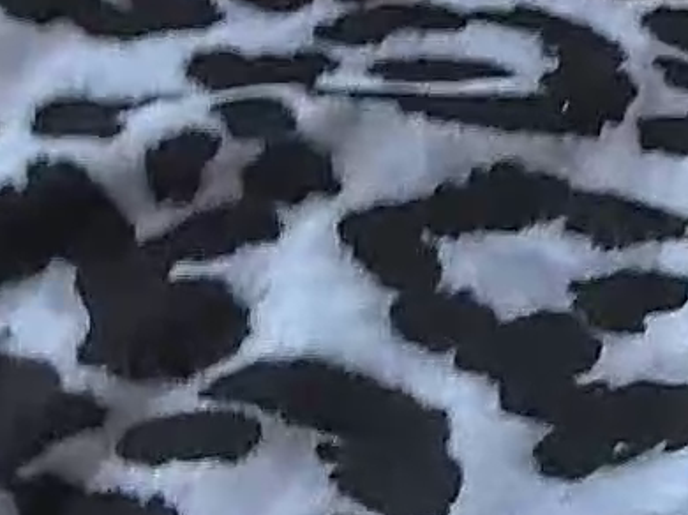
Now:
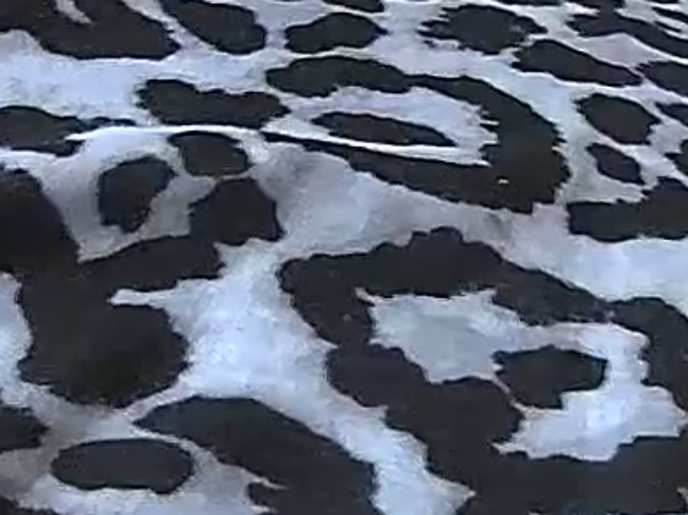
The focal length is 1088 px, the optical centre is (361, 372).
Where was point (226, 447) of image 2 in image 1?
[293, 408]
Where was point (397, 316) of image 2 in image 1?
[465, 256]
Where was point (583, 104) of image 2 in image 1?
[647, 19]
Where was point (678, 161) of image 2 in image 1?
out of view
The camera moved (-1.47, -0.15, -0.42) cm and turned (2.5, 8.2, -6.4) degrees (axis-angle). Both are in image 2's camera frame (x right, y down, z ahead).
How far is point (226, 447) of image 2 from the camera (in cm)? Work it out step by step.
Same point in image 1: (293, 408)
Lens distortion: small
With the camera's turn undone = (293, 408) rotated by (-2.5, -8.2, 6.4) degrees = (128, 440)
Shift in x = 128 - 226 = -98 px
Pixels from centre = 128 - 361 = -233 px
Depth = (focal length · move right - pixels from centre · move ahead) / shift = (1088 · (-1.47) - (-233) · (-0.42)) / (-98) = (-1599.36 - 97.86) / (-98) = -1697.22 / (-98) = 17.3 cm
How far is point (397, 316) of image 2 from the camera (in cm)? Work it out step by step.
Same point in image 1: (465, 256)
Lens distortion: small
With the camera's turn undone = (465, 256) rotated by (-2.5, -8.2, 6.4) degrees = (319, 308)
Shift in x = 319 - 397 = -78 px
Pixels from centre = 319 - 361 = -42 px
Depth = (focal length · move right - pixels from centre · move ahead) / shift = (1088 · (-1.47) - (-42) · (-0.42)) / (-78) = (-1599.36 - 17.64) / (-78) = -1617 / (-78) = 20.7 cm
